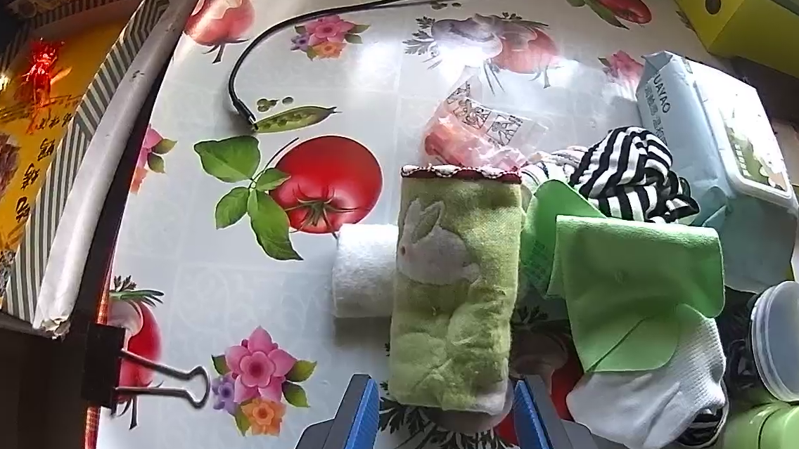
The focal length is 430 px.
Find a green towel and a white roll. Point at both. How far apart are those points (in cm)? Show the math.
Green towel: pixel (458, 226), depth ≈ 18.3 cm
White roll: pixel (365, 248), depth ≈ 21.7 cm
Offset across the image ≈ 4.7 cm
Depth offset = 21.7 - 18.3 = 3.4 cm
Distance = √(offset across the image² + depth offset²) = √(4.7² + 3.4²) = 5.8 cm
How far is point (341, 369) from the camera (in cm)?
21.8
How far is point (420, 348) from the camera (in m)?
0.19
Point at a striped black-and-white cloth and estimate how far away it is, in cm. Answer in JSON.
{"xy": [627, 175], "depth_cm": 19.8}
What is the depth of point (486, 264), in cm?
18.2
